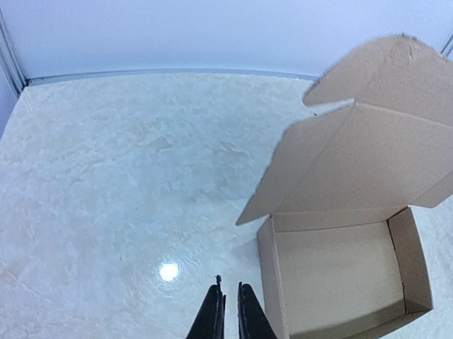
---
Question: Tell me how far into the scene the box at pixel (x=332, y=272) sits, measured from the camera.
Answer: 329 mm

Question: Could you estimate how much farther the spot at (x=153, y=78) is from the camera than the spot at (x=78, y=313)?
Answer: 240 mm

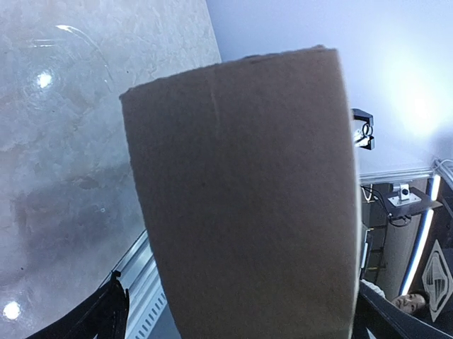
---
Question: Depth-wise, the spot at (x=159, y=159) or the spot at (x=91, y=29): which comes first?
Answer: The spot at (x=159, y=159)

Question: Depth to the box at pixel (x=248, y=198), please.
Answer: 70 mm

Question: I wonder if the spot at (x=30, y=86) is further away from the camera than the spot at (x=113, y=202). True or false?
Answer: False

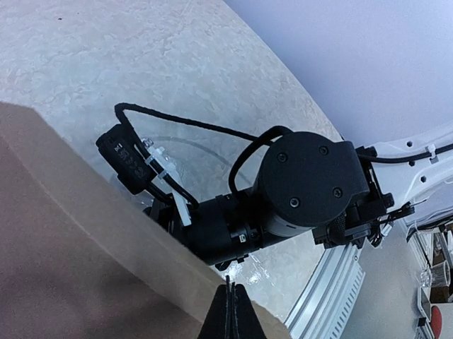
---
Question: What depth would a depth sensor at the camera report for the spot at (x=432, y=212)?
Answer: 573 mm

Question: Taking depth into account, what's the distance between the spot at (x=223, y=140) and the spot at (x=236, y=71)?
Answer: 176 mm

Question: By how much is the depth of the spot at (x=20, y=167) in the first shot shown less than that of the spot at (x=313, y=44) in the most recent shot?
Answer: 259 mm

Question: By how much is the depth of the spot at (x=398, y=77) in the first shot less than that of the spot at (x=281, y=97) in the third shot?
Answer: 389 mm

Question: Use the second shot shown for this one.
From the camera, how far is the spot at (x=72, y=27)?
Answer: 235 mm

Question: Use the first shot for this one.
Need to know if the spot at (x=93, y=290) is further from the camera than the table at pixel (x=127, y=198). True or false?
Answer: False

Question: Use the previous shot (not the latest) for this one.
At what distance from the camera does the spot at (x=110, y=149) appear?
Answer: 301 mm

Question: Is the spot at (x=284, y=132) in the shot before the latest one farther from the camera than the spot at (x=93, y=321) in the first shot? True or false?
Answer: False

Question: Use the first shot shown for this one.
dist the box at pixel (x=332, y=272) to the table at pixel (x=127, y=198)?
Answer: 321 mm

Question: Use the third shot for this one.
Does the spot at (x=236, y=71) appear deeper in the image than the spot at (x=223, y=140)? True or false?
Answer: True

